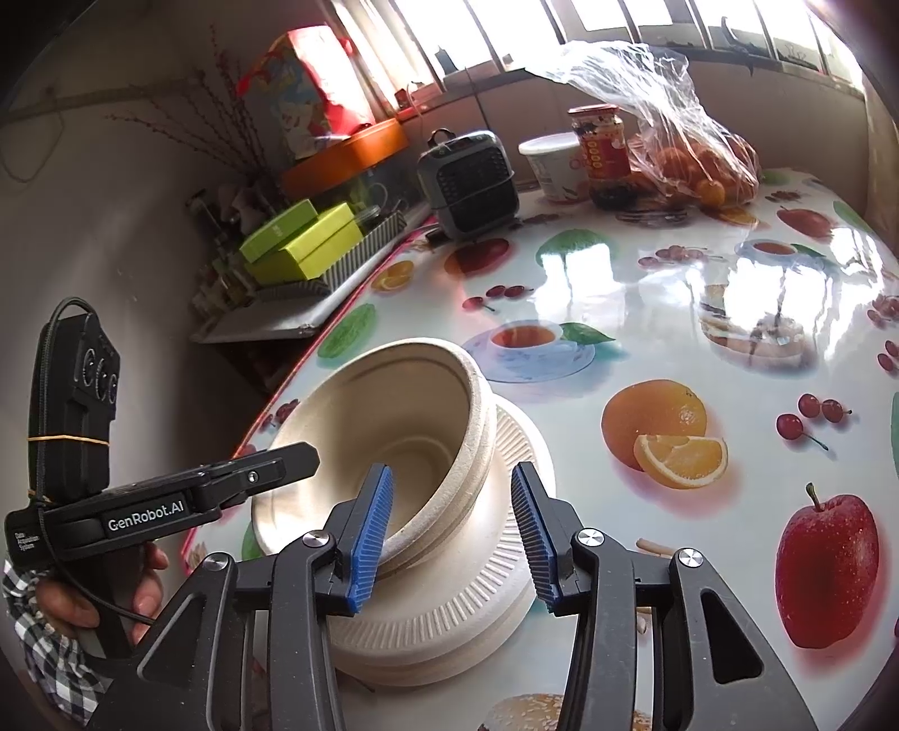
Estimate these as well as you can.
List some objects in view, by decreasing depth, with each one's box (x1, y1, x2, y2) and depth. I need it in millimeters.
- orange box: [281, 119, 408, 201]; 562 mm
- green box: [240, 199, 317, 263]; 492 mm
- orange fruit: [384, 260, 414, 277]; 448 mm
- white plastic tub: [519, 132, 589, 203]; 370 mm
- black portable heater: [417, 128, 519, 241]; 369 mm
- red lidded jar: [568, 104, 631, 186]; 288 mm
- orange fruit: [696, 179, 726, 209]; 269 mm
- beige paper bowl: [252, 339, 496, 576]; 178 mm
- orange fruit: [601, 380, 707, 471]; 172 mm
- orange fruit: [633, 435, 728, 489]; 148 mm

